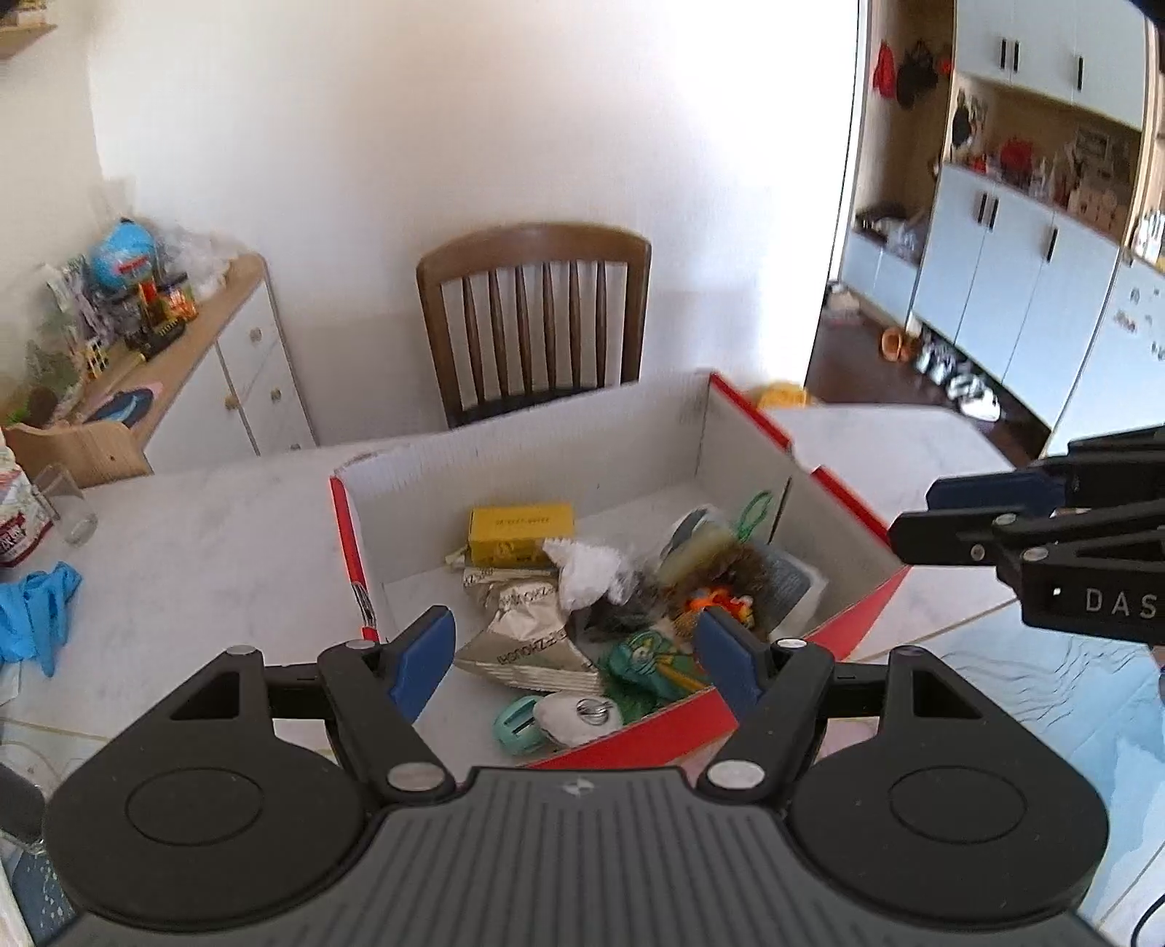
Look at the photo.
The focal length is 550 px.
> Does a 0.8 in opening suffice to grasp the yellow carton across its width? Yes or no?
No.
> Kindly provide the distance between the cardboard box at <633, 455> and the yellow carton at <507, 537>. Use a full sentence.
The estimated distance from the yellow carton at <507, 537> to the cardboard box at <633, 455> is 5 in.
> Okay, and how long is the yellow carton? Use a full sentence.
The longest measurement of the yellow carton is around 3 in.
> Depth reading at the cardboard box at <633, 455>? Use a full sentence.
The distance from the camera to the cardboard box at <633, 455> comes out to 16 in.
